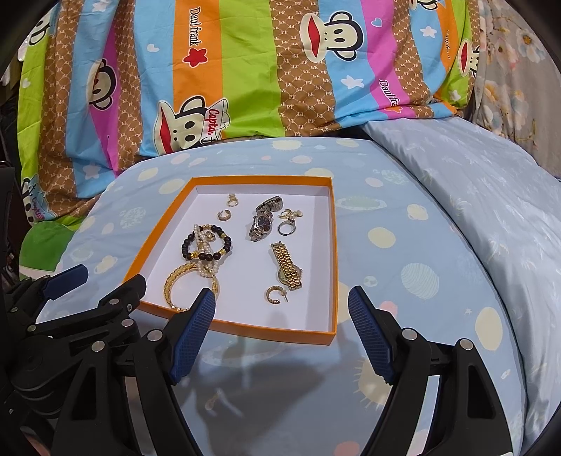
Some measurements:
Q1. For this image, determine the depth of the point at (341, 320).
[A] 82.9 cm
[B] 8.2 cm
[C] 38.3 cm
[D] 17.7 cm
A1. D

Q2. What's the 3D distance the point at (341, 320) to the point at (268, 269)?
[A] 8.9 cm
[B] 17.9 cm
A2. A

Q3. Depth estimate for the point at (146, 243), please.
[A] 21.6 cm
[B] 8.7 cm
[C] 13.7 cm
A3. A

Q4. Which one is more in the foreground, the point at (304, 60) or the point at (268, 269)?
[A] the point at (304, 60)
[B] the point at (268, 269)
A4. B

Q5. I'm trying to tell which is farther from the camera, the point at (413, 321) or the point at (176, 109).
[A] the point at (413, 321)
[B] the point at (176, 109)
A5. B

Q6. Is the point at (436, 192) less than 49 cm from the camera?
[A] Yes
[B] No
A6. A

